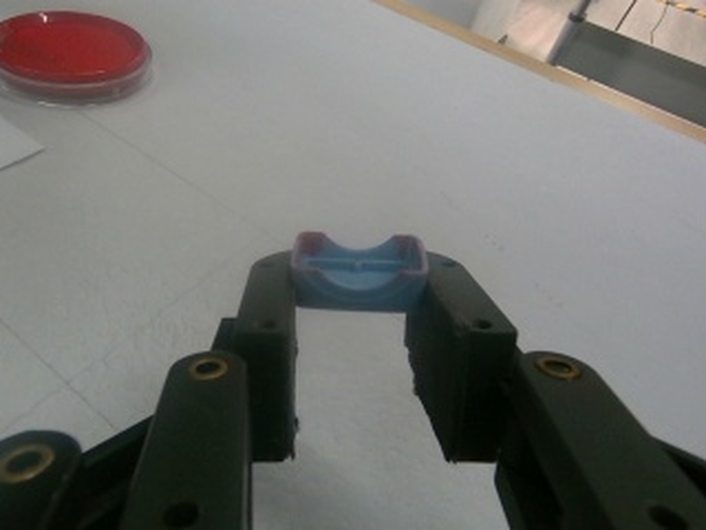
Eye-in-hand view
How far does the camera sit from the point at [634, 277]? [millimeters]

234 mm

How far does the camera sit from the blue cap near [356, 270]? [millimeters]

83 mm

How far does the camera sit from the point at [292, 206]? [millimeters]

208 mm

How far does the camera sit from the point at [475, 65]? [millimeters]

369 mm

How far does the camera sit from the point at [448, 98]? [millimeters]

319 mm

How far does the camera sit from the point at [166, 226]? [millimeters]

182 mm

